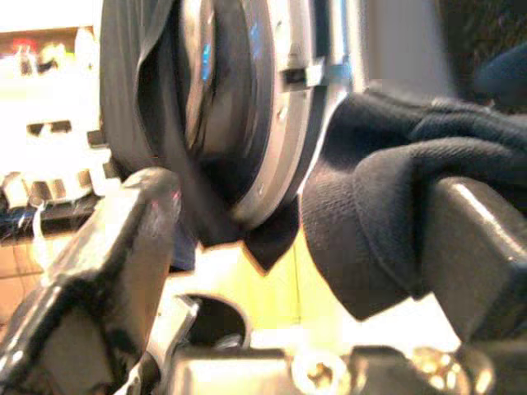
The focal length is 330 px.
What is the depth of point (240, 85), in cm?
30.8
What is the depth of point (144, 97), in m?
0.325
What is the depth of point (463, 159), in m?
0.079
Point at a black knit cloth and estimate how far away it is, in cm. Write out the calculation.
Position in the image: (354, 176)
Edges: (313, 259), (487, 109)
Apparent size = √((487 − 313)² + (259 − 109)²) = 230 px
Actual size ≈ 6.4 cm
Distance from the camera = focal length × actual size ÷ apparent size = 330 × 6.4 ÷ 230 = 9.2 cm
